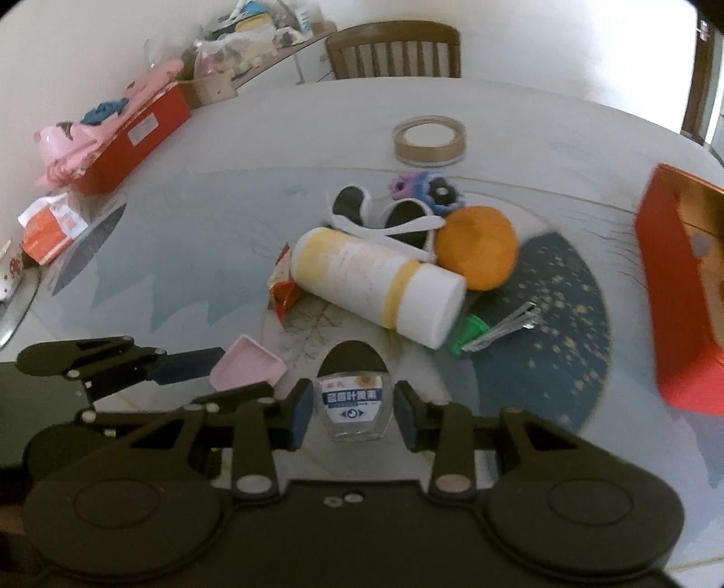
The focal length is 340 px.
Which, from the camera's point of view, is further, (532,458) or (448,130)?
(448,130)

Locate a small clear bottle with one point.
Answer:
(354,398)

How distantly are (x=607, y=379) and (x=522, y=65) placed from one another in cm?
110.4

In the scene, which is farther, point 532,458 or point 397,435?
point 397,435

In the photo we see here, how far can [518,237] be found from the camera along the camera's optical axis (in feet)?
0.762

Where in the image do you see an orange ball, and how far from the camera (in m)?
(479, 253), 0.177 m

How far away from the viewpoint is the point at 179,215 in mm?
358

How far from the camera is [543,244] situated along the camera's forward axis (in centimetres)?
22.4

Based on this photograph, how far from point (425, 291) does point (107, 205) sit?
1.948 ft

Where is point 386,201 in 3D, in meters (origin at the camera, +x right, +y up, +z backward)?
(0.028, 0.095, -0.284)

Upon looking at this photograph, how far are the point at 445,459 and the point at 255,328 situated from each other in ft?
0.640

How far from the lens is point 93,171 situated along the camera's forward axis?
1.488ft

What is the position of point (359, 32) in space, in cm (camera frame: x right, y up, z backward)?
(1.3, 90.1, -82.0)

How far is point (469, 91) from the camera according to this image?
0.397 meters

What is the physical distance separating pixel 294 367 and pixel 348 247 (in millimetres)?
83

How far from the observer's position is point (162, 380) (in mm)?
176

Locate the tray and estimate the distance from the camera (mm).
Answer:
(248, 367), 210 mm

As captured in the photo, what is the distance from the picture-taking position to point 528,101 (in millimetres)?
359

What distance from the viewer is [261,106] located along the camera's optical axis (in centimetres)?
52.1
